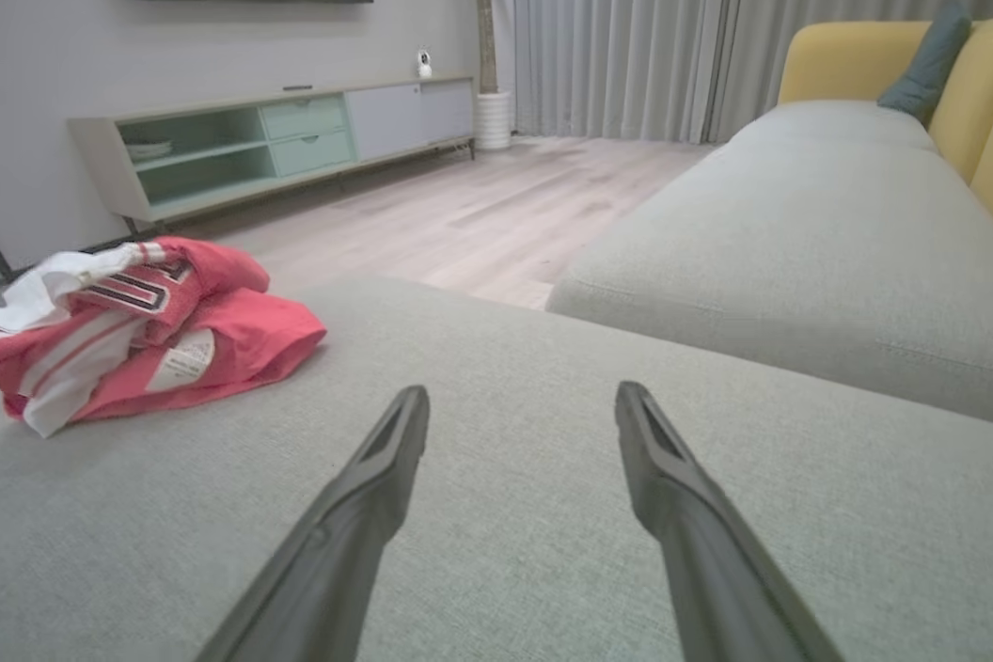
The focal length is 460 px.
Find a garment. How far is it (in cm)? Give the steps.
Position in the image: (135, 329)
Endpoints: (126, 244), (161, 408)
Size in the image = sqrt((161 - 126)^2 + (408 - 244)^2) = 168 px
Actual size ≈ 11.8 cm
Distance from the camera = focal length * actual size / size in the image = 460 * 11.8 / 168 = 32.3 cm
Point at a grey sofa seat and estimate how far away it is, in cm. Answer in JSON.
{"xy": [98, 533], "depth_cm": 24.4}
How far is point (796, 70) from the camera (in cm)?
216.5
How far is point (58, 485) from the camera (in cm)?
27.8
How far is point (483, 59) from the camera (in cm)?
315.4
